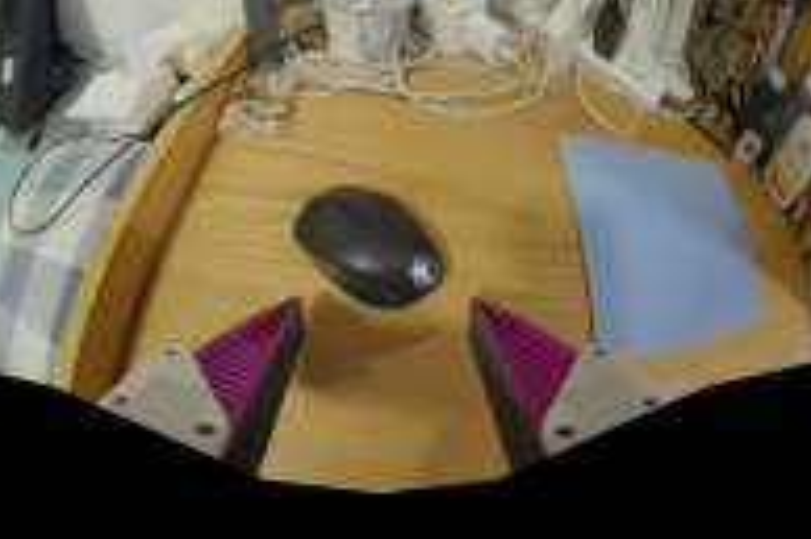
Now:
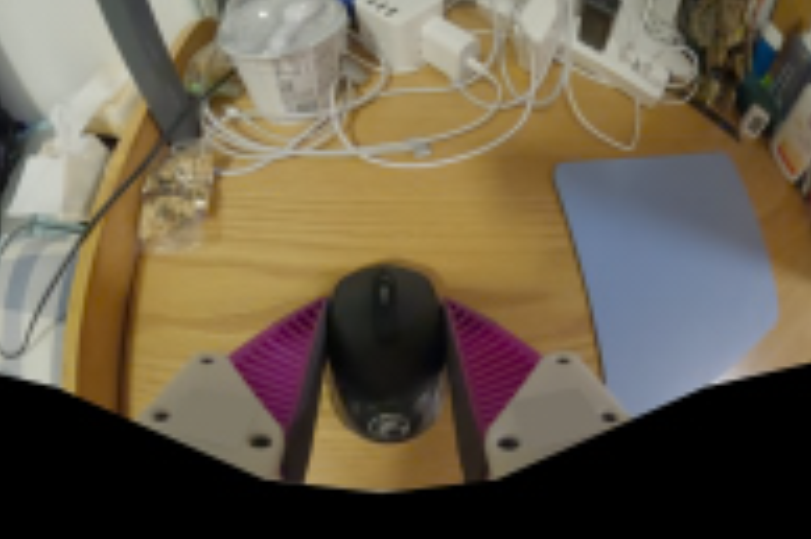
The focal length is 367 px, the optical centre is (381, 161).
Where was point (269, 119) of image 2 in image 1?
[342, 63]
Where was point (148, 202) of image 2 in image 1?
[233, 102]
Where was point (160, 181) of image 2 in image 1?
[248, 89]
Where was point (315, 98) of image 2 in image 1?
[382, 53]
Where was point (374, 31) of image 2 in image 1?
[431, 16]
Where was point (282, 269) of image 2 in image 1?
[338, 163]
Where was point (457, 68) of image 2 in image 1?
[492, 53]
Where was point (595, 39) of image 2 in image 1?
[605, 49]
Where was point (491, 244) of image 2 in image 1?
[503, 172]
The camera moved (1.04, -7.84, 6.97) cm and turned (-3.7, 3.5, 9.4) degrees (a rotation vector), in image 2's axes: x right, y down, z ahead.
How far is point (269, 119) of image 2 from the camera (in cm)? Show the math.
Match in image 1: (342, 63)
Lens distortion: small
Without the rotation = (342, 63) rotated by (3.7, -3.5, -9.4) degrees = (300, 46)
Shift in y = 46 - 119 = -73 px
Pixels from centre = 46 - 161 = -115 px
Depth = (focal length × move down - pixels from centre × move ahead) / shift = (367 × (-7.84) - (-115) × 6.97) / (-73) = (-2877.28 - (-801.55)) / (-73) = -2075.73 / (-73) = 28.4 cm
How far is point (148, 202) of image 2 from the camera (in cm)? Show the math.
Match in image 1: (233, 102)
Lens distortion: too large to triangulate
Depth by eye ≈ 22.6 cm
